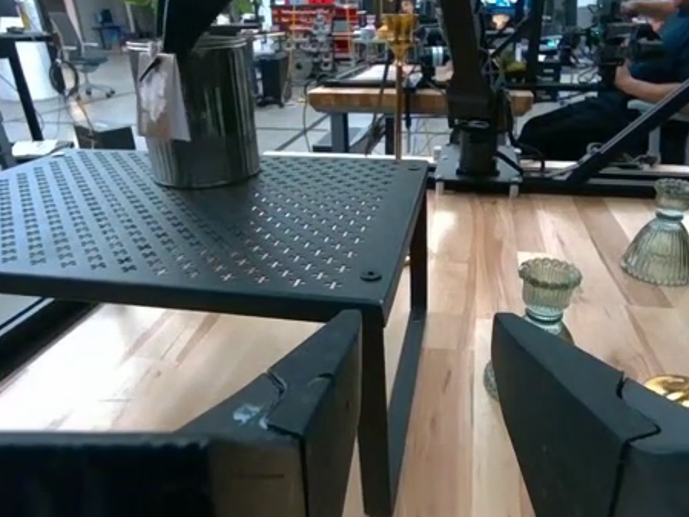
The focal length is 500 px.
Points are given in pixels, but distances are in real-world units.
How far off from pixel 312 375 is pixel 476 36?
660mm

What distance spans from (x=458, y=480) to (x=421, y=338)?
0.500 feet

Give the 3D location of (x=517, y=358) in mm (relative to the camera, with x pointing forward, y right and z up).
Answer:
(87, 31, -18)

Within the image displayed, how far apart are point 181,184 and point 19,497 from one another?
379mm

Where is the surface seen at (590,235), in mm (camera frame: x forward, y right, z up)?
(679, 350, 33)

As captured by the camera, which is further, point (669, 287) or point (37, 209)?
point (669, 287)

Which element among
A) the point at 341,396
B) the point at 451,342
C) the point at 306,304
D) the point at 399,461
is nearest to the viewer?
the point at 341,396

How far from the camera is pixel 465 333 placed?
1.620 feet

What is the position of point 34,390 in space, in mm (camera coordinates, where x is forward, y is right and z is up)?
(433, -257, -110)

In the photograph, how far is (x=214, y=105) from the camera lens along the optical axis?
14.22 inches

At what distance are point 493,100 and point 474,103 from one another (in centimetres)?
4.0

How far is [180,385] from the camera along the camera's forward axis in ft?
1.44

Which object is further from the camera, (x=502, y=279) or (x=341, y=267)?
(x=502, y=279)

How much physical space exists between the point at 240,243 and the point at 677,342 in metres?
0.42

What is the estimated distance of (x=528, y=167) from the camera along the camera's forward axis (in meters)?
0.87

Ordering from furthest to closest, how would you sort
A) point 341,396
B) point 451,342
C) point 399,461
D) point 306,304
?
1. point 451,342
2. point 399,461
3. point 306,304
4. point 341,396

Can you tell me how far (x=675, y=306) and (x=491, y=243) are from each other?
0.778 ft

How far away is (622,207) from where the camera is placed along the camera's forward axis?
29.80 inches

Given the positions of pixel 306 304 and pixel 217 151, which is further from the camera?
pixel 217 151

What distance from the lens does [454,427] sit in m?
0.39

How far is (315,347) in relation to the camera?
86 mm

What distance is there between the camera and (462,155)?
0.82 m

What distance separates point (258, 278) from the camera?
0.27m
